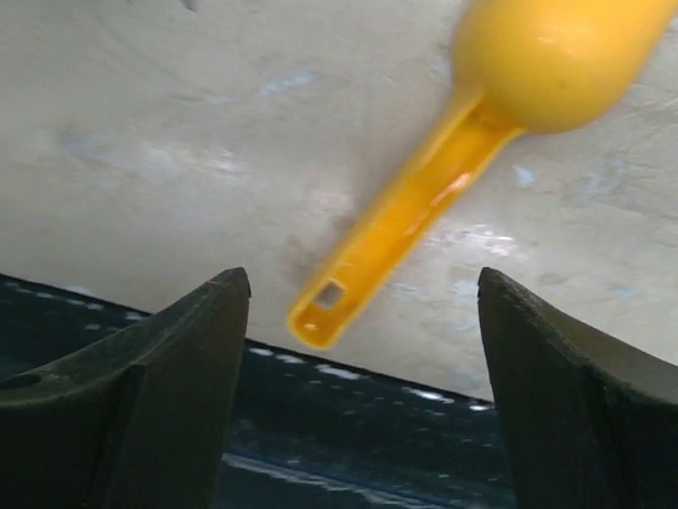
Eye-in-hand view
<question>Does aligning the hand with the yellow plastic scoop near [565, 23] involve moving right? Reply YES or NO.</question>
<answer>YES</answer>
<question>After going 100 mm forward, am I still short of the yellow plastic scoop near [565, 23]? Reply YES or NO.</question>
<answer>NO</answer>
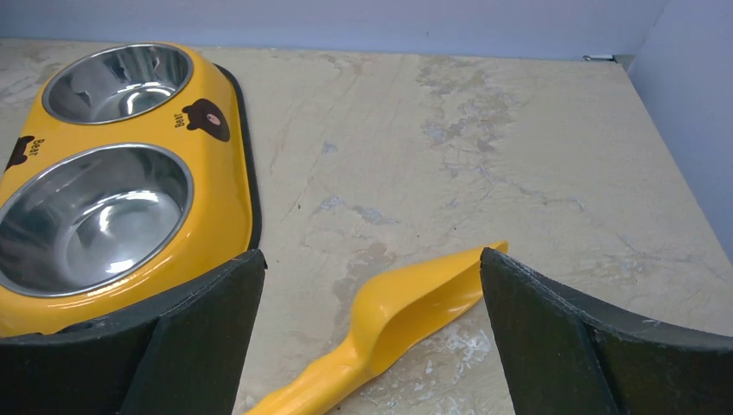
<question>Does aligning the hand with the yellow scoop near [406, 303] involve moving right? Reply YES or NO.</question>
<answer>YES</answer>
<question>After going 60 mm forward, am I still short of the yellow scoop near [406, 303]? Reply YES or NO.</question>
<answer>NO</answer>
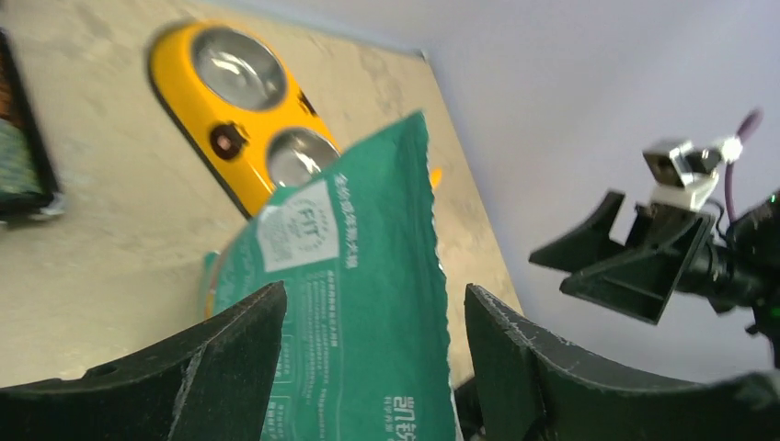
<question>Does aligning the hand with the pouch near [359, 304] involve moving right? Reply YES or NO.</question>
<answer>NO</answer>
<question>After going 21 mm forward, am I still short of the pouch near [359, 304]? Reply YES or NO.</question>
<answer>YES</answer>
